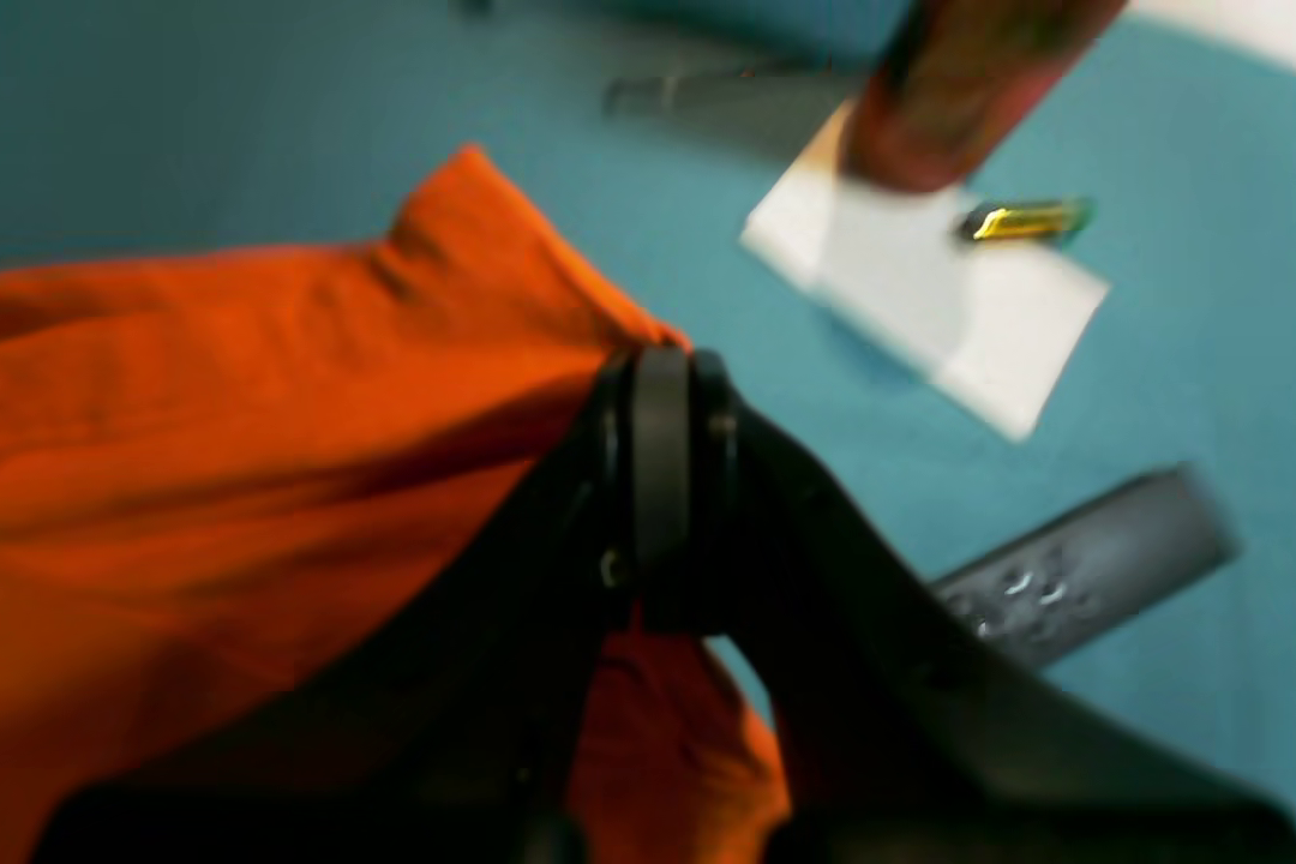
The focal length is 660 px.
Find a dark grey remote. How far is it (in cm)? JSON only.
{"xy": [1096, 565], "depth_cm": 23.4}
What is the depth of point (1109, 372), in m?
0.273
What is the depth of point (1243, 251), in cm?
30.1
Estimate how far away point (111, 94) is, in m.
0.231
